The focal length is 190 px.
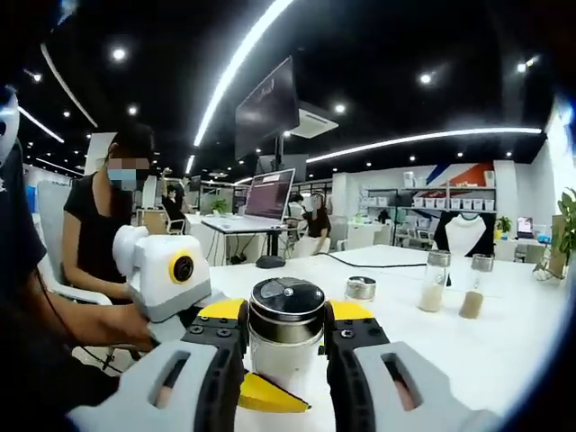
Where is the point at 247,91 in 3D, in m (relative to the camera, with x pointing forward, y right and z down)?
(2.549, -0.625, -2.009)

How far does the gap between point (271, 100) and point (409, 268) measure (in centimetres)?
87.9

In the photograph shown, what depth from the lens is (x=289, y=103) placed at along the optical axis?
624 millimetres

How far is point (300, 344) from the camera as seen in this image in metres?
0.088

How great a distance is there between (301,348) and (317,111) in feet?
10.630

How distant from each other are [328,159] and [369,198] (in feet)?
5.549

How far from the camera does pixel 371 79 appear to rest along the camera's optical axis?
1985 millimetres

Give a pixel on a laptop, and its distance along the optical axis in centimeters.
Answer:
(267, 198), 86.2 centimeters

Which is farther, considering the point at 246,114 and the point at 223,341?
the point at 246,114

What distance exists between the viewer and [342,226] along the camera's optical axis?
103.12 inches

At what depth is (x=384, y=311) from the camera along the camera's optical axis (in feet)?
0.982

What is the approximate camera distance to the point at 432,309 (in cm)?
25.8

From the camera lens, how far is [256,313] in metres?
0.093

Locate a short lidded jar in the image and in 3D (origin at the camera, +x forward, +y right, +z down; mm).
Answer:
[362, 288], at (232, 105, 99)

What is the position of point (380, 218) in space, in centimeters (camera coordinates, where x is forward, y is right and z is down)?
(497.7, 269.9, 6.8)

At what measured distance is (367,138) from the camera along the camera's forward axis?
393.6 cm

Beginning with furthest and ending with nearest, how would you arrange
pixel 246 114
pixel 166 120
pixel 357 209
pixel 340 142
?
pixel 357 209
pixel 340 142
pixel 166 120
pixel 246 114

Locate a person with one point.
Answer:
(108,229)

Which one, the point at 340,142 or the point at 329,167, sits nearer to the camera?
the point at 340,142

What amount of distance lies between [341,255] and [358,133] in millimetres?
3846
